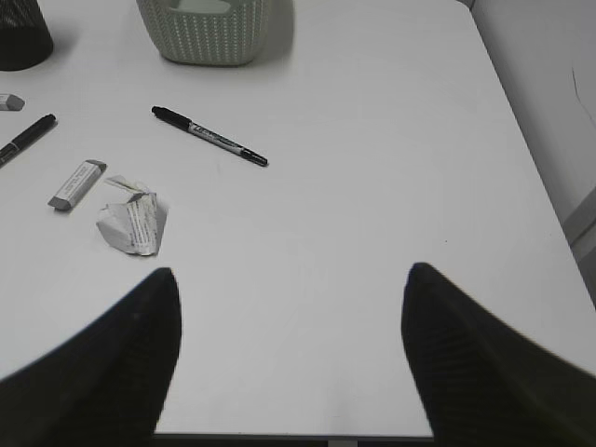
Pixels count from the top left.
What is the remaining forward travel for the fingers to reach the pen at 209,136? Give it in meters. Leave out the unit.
0.350
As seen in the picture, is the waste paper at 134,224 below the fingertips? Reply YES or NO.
NO
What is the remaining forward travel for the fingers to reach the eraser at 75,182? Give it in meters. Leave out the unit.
0.287
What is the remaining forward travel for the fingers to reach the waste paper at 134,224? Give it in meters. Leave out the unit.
0.243
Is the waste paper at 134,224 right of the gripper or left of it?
left
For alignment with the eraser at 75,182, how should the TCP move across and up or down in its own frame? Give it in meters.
left by 0.190, then down by 0.077
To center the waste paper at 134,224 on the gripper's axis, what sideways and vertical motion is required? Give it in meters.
left by 0.129, then down by 0.098
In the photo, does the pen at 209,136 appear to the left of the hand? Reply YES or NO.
YES
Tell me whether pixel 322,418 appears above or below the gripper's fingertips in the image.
below
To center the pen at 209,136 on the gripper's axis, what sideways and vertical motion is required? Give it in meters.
left by 0.079, then down by 0.053
